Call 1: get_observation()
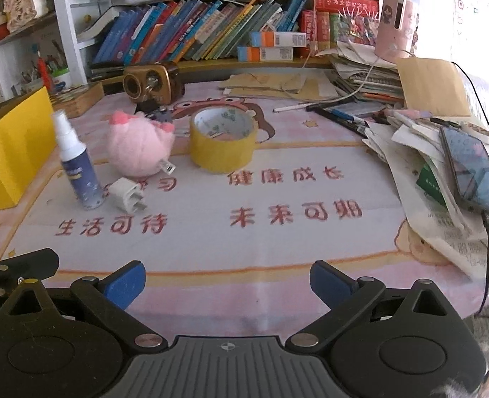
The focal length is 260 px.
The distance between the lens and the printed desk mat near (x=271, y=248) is 227 millimetres.
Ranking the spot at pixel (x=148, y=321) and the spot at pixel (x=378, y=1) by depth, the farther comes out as the spot at pixel (x=378, y=1).
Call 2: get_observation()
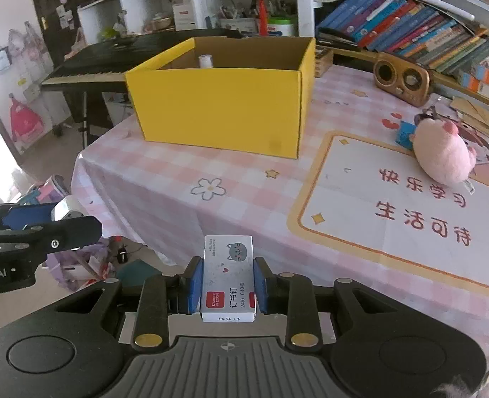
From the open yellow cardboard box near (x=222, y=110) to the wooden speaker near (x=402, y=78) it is 404 millimetres.
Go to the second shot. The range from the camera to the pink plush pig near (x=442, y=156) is 248 millimetres.
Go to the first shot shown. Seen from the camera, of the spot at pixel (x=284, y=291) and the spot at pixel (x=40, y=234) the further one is the spot at pixel (x=40, y=234).
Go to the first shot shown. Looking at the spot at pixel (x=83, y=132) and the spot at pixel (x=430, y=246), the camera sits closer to the spot at pixel (x=430, y=246).
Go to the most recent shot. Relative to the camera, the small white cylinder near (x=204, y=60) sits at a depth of 310 millimetres.
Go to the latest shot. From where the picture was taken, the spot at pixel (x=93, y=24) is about 1039 millimetres away.
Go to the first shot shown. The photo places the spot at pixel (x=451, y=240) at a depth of 206 millimetres.
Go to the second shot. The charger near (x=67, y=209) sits 153 millimetres from the camera.
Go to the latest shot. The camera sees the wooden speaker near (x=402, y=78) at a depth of 439 millimetres.
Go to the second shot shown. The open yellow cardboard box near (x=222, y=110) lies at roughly 311 millimetres from the camera.
